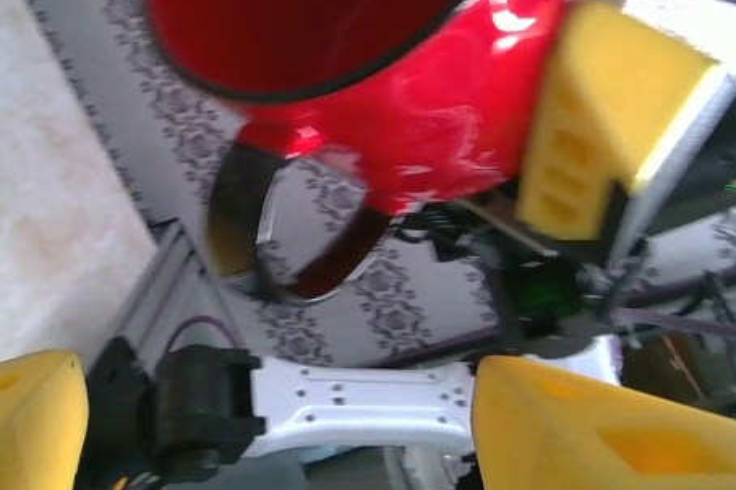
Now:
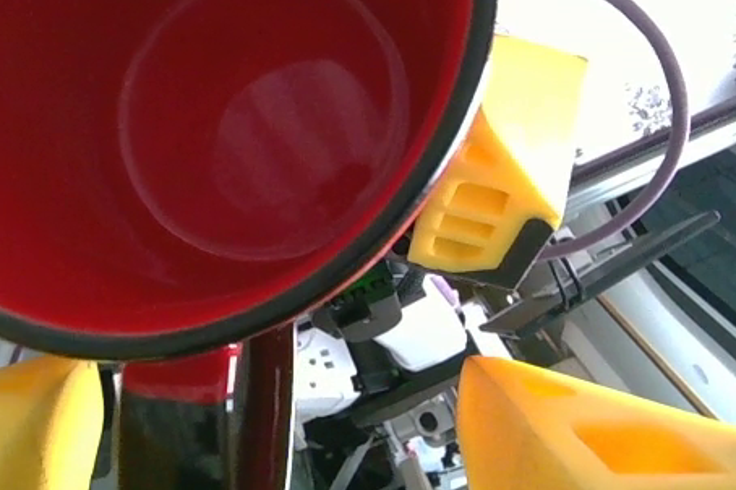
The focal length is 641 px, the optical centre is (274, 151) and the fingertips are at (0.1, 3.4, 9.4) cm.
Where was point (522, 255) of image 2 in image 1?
[605, 231]
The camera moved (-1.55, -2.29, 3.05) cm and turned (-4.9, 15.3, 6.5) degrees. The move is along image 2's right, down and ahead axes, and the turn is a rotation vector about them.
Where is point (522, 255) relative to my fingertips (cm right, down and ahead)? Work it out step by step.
Match in image 1: (605, 231)
Lens distortion: small
Without the rotation = (605, 231) rotated by (4.9, -15.3, -6.5) degrees = (413, 146)
Disparity in x = 413 - 522 = -109 px
Pixels from centre = 413 - 274 = 139 px
Depth = (focal length * move right - pixels from centre * move ahead) / disparity = (641 * (-1.55) - 139 * 3.05) / (-109) = (-993.55 - 423.95) / (-109) = -1417.5 / (-109) = 13.0 cm
Right of the camera = (x - centre x) * depth / focal length = (522 - 274) * 13.0 / 641 = 5.0 cm
Down from the camera = (y - centre y) * depth / focal length = (255 - 151) * 13.0 / 641 = 2.1 cm
From the fingertips = (right, down, depth) - fingertips = (5.0, 2.1, 13.0) - (0.1, 3.4, 9.4) = (4.9, -1.3, 3.6) cm
Is that point where the fingertips would close? no
